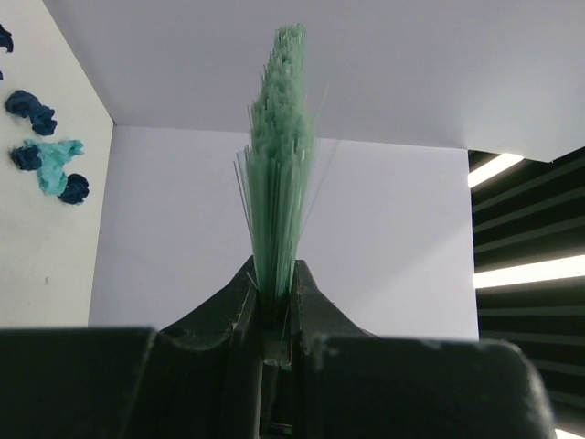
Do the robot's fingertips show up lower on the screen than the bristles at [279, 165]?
Yes

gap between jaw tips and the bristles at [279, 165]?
Around 2.2 inches

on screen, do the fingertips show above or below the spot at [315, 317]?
Above

